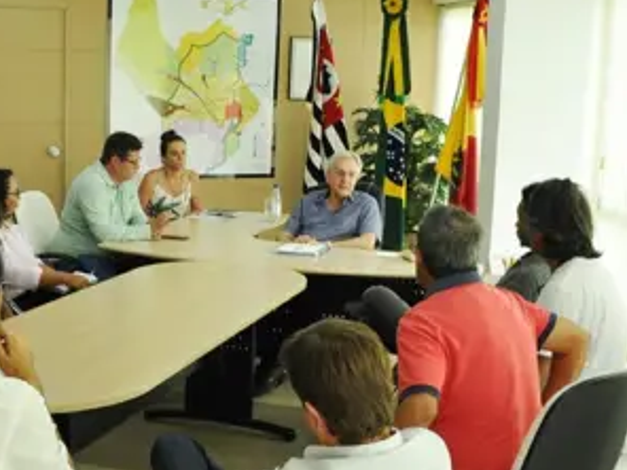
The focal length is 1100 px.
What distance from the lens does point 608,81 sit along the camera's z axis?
6866 millimetres

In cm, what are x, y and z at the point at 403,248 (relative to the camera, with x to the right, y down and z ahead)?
(49, 8, 617)

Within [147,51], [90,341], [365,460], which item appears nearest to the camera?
[365,460]

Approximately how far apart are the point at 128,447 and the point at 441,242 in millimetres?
2380

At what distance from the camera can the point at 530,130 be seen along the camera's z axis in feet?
22.6

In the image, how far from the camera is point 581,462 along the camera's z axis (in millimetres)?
2737

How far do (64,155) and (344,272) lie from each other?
359 cm

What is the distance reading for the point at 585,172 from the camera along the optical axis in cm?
711

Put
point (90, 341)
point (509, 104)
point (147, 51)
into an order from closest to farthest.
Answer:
point (90, 341)
point (509, 104)
point (147, 51)

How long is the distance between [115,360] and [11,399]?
1.04 m

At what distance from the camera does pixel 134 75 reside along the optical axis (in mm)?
8147

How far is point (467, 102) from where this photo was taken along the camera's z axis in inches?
263

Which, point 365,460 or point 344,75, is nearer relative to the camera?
point 365,460

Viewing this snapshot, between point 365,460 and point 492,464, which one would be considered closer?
point 365,460

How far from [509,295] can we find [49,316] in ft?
5.33

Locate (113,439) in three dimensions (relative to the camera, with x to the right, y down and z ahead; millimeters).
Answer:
(-897, 919, 4843)

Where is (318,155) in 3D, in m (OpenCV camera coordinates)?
(0.03, -0.53, 7.43)

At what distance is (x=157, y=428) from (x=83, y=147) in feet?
11.5

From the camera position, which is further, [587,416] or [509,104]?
[509,104]

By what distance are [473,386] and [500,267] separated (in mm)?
4021

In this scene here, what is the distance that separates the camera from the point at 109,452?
184 inches

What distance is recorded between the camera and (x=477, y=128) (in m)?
6.95

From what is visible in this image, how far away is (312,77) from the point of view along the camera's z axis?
8014mm
